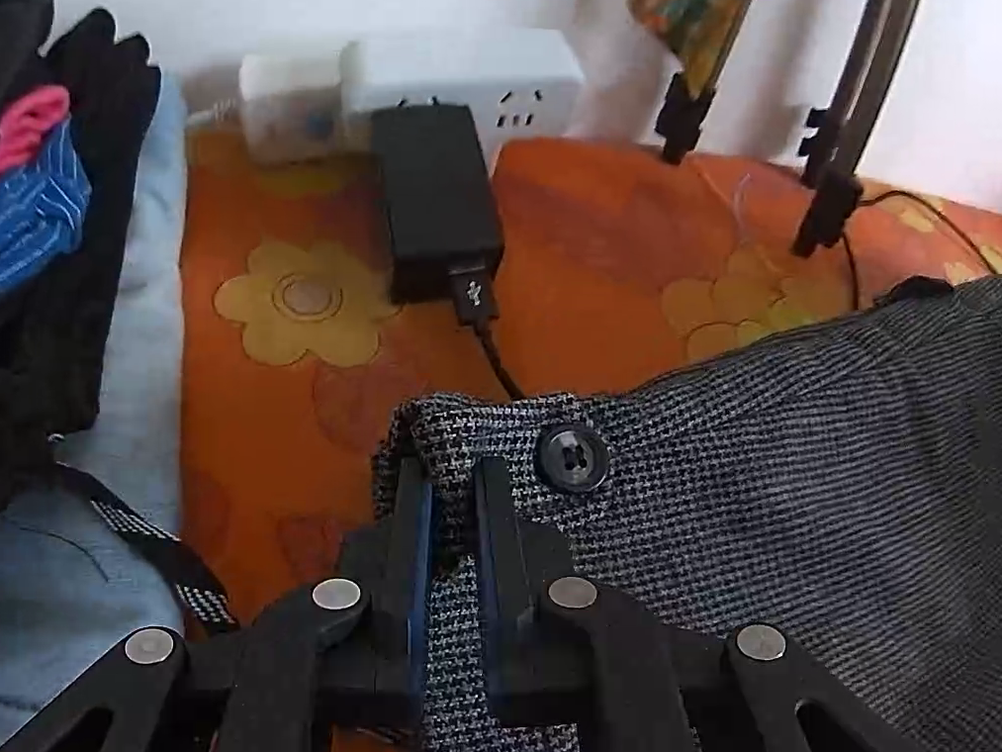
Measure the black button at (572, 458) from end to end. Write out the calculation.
Actual span ~ 1.7 cm
Edge pixels: (572, 424), (572, 494)
Span in pixels = 494 - 424 = 70 px
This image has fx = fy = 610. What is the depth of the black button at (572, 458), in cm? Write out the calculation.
Distance = focal length * actual span / span in pixels = 610 * 1.7 / 70 = 14.8 cm
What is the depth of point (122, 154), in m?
0.184
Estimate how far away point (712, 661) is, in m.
0.062
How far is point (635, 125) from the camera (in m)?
0.317
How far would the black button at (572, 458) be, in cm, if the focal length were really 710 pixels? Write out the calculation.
Distance = focal length * actual span / span in pixels = 710 * 1.7 / 70 = 17.2 cm
